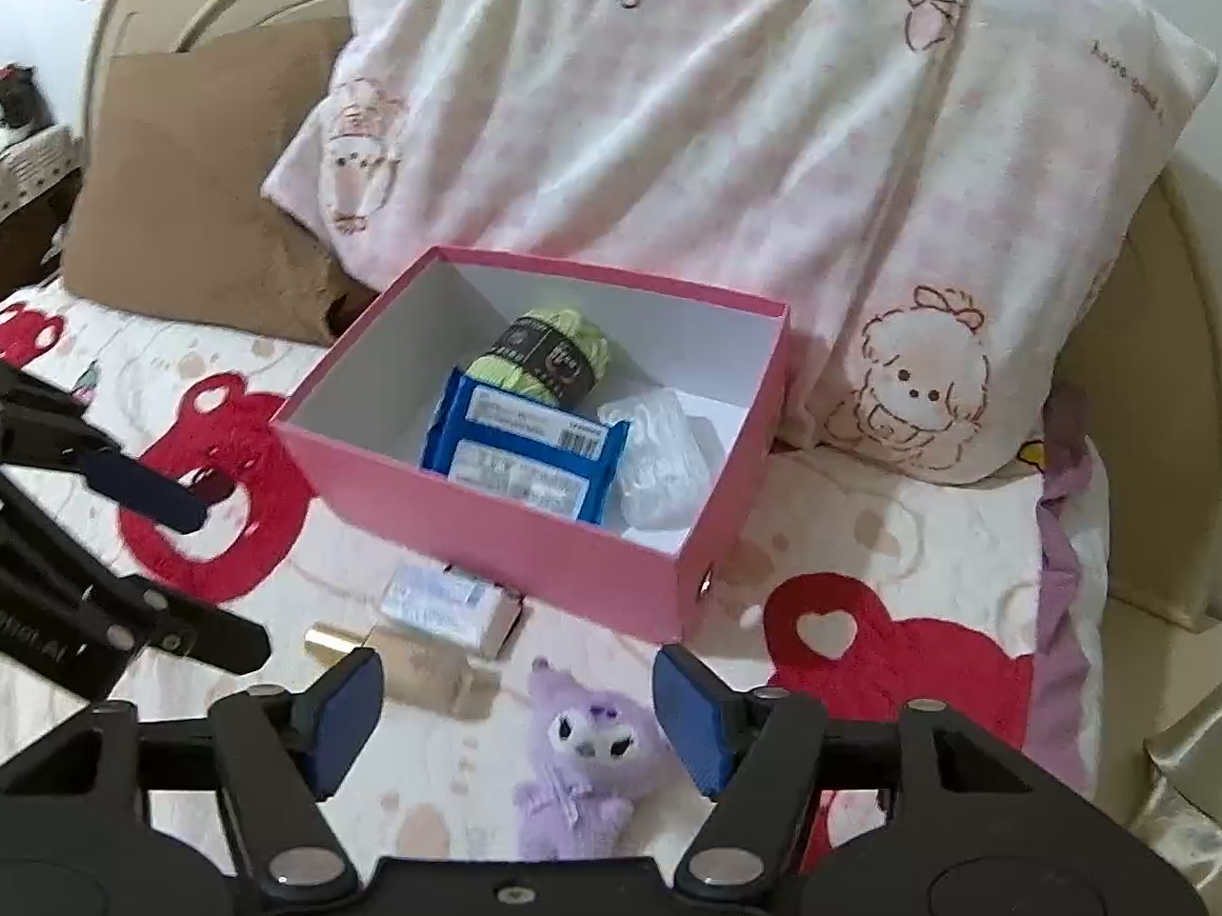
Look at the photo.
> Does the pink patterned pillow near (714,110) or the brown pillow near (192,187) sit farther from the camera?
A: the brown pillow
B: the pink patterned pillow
A
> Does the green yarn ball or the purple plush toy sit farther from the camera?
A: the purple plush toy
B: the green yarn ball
B
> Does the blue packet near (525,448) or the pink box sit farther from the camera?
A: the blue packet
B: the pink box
A
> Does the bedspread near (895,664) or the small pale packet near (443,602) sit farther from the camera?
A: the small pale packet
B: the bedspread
A
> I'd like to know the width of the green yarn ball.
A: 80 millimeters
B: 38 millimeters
A
